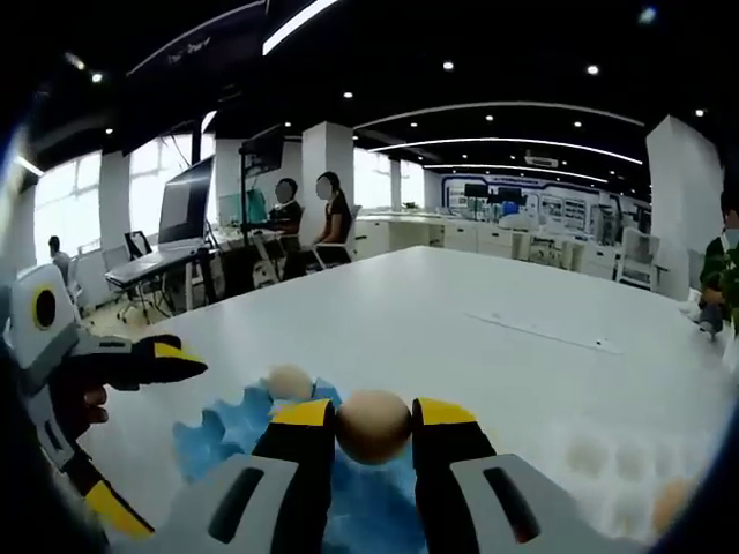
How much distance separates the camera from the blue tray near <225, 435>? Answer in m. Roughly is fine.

roughly 0.13 m

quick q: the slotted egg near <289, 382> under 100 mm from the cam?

no

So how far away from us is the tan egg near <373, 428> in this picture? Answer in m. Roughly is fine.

roughly 0.09 m

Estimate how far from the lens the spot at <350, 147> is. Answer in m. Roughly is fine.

roughly 4.32 m

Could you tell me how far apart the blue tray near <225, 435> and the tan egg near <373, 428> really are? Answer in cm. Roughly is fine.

roughly 13 cm

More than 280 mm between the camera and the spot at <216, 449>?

no

